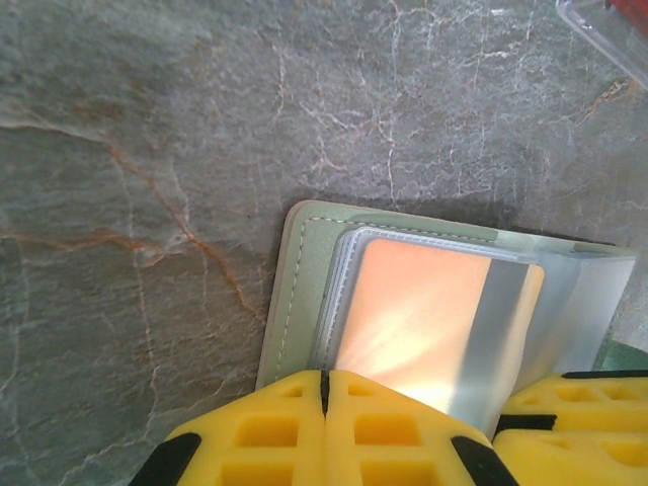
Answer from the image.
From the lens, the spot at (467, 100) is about 9.7 centimetres away.
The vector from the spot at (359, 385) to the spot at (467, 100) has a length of 7.2 centimetres.
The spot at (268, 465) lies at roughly 5.8 centimetres from the camera.
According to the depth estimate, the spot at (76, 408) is 7.2 centimetres from the camera.
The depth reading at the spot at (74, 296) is 6.7 centimetres.
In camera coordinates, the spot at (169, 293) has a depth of 7.5 centimetres.
